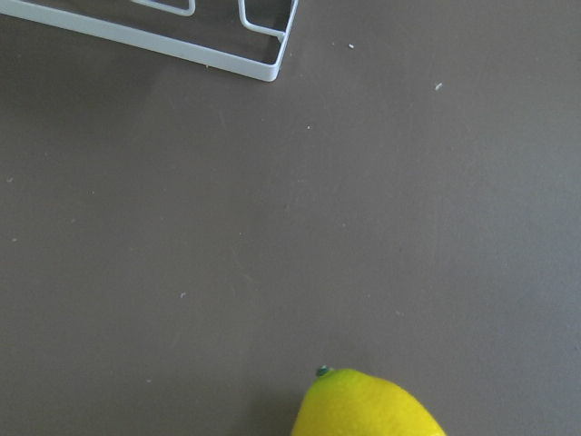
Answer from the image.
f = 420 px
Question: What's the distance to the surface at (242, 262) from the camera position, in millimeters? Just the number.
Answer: 226

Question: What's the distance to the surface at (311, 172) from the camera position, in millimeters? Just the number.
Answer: 248

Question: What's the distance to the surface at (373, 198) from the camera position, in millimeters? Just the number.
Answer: 248

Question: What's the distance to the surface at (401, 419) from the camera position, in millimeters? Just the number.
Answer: 161

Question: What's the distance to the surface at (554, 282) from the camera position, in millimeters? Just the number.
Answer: 246

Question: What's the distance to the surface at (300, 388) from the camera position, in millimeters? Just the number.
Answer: 211

